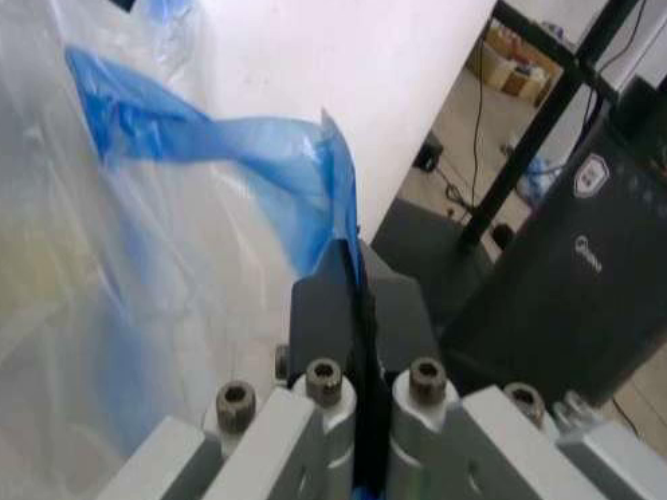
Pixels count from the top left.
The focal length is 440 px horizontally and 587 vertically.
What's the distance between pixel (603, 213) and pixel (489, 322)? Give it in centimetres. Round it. Roughly 18 centimetres.
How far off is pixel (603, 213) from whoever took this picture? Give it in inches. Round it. Roughly 22 inches.
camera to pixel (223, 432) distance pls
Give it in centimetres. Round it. Roughly 8 centimetres.
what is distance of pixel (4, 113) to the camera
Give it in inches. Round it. Roughly 9 inches.
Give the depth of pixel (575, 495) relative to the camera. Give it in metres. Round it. Roughly 0.06 metres.
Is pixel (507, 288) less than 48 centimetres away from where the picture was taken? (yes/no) No.
